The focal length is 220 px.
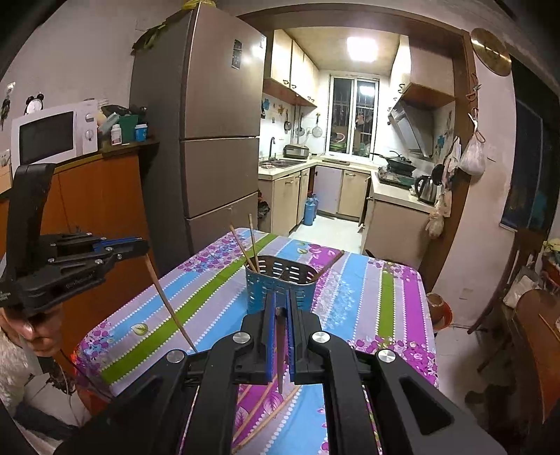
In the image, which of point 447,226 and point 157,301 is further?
point 447,226

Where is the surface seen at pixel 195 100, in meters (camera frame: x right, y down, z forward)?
(-0.348, -0.576, 0.710)

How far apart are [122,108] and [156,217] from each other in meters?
0.622

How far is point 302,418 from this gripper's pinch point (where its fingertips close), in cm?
30.5

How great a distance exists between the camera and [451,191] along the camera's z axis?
3.394 feet

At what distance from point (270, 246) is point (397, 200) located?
1108mm

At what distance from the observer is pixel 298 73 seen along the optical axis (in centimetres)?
196.3

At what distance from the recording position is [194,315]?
47.6 cm

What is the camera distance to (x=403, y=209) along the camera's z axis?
1.379m

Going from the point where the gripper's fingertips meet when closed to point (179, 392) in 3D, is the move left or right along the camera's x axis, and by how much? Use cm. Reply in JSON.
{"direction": "left", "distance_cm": 3.4}

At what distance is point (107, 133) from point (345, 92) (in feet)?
11.054

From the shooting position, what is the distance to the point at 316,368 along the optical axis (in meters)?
0.069

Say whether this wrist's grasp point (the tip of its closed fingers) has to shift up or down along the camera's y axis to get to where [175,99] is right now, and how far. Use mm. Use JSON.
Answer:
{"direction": "up", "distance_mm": 633}

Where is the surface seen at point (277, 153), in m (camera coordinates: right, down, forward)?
(-0.027, -1.175, 2.817)

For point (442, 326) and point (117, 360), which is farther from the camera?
point (442, 326)

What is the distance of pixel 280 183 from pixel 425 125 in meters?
1.566

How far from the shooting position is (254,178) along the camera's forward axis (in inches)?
50.56

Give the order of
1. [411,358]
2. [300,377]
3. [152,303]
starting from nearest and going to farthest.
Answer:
[300,377]
[411,358]
[152,303]

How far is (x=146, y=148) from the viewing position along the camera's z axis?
866 mm

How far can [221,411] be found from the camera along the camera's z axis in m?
0.045

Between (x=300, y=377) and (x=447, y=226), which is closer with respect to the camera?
(x=300, y=377)

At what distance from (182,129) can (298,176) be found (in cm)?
169.9

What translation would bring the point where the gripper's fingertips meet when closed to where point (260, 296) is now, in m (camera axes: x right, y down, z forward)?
(-0.039, 0.085, 0.313)

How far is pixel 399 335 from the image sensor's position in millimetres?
430

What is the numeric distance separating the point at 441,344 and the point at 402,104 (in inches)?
82.65

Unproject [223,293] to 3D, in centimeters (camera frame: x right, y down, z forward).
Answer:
(-15.1, 14.8, 55.7)

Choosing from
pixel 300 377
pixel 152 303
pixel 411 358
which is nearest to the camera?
pixel 300 377
